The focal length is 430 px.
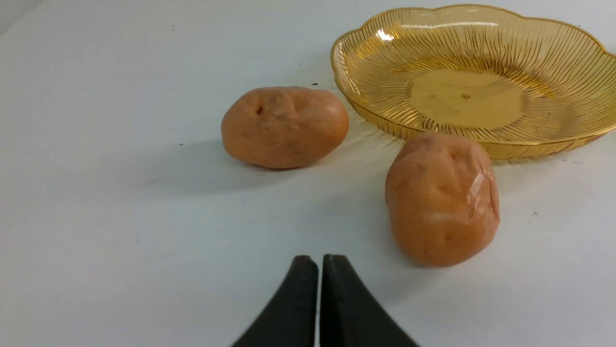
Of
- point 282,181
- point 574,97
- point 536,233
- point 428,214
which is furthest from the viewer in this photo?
point 574,97

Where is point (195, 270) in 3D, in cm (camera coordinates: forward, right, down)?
(27.0, -7.1, 5.7)

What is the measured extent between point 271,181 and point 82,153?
163 millimetres

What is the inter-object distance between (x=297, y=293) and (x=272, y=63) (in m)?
0.407

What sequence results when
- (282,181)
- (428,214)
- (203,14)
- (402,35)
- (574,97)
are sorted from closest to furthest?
(428,214), (282,181), (574,97), (402,35), (203,14)

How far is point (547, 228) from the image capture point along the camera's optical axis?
0.288 meters

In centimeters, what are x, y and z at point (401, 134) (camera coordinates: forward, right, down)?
(32.8, 6.9, -3.3)

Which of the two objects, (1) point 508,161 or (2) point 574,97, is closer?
(1) point 508,161

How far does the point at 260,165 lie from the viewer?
1.084 ft

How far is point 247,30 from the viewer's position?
534 millimetres

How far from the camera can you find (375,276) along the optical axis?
26.3 centimetres

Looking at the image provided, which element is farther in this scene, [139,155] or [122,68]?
[122,68]

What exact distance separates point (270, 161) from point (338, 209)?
6.2 cm

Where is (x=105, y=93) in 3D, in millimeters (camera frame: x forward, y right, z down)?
(431, -201, -84)

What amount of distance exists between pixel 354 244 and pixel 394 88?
0.632 ft

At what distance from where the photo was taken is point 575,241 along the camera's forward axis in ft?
0.916

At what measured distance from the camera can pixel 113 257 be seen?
28.0cm

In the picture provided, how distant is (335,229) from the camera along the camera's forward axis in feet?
0.957

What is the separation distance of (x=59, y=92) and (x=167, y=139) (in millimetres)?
151

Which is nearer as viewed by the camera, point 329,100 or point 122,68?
point 329,100

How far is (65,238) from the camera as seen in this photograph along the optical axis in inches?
11.51

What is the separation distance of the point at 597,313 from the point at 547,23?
0.998 feet

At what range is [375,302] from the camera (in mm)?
88
